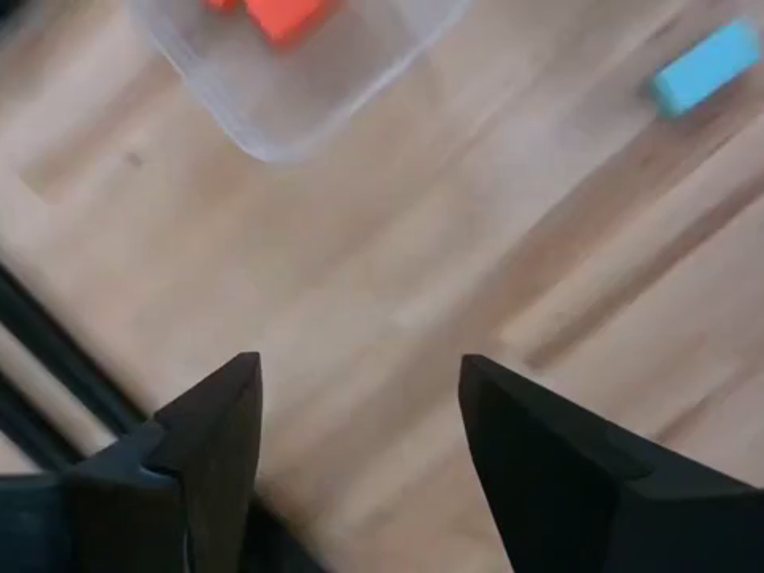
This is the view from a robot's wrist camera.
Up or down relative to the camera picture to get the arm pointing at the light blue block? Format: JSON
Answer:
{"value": "up"}
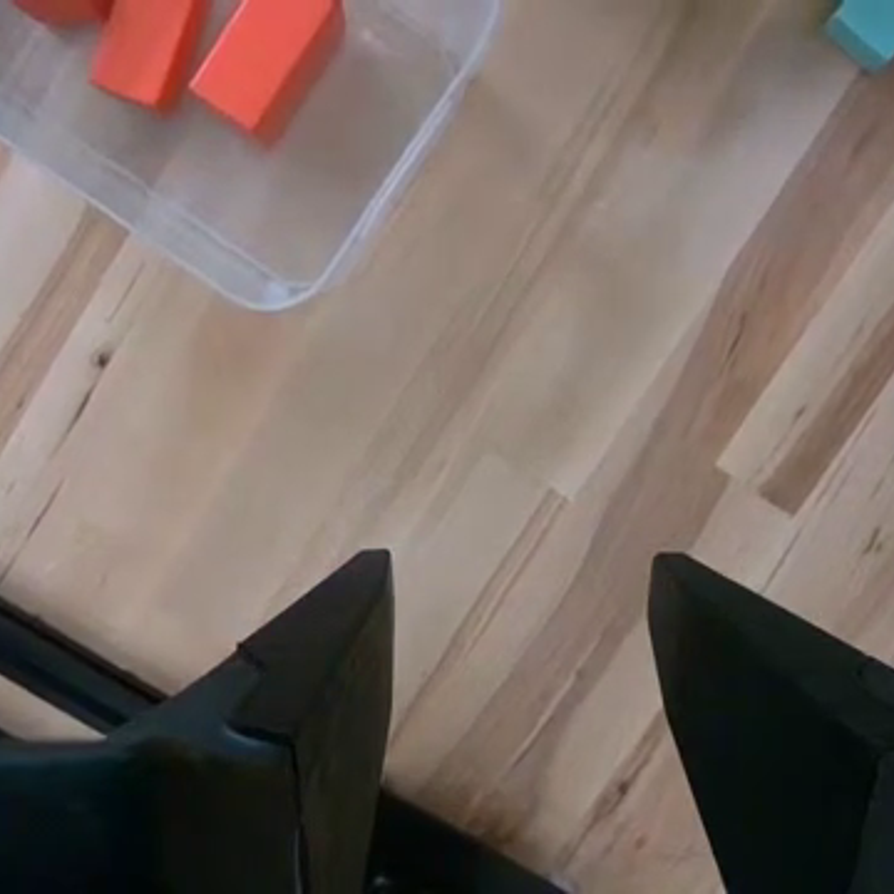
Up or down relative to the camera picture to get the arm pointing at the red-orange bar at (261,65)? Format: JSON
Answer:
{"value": "up"}
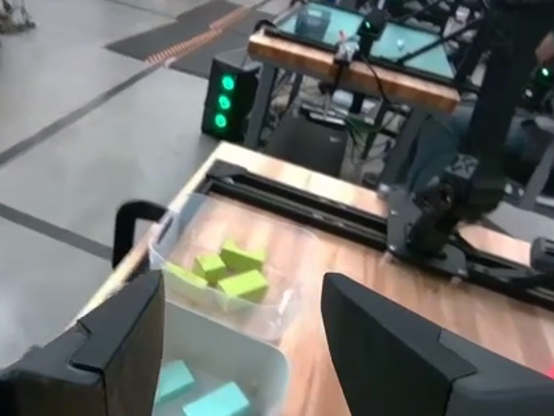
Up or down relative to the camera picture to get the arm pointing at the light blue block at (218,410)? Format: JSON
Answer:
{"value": "down"}
